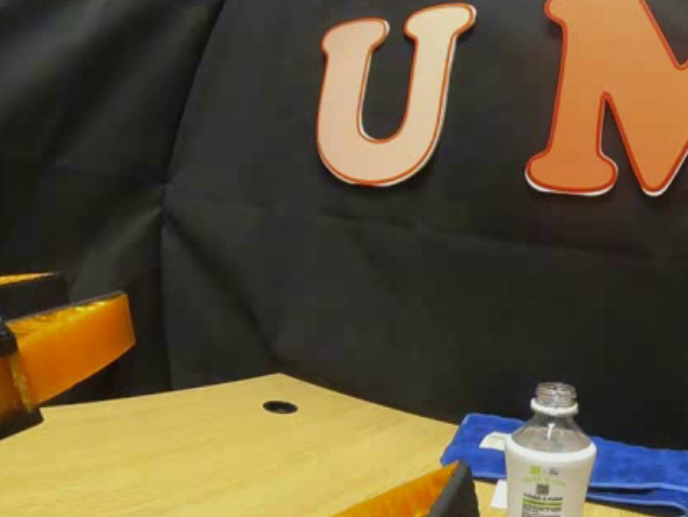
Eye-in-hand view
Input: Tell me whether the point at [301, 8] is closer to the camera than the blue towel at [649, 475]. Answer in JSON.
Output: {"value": false}
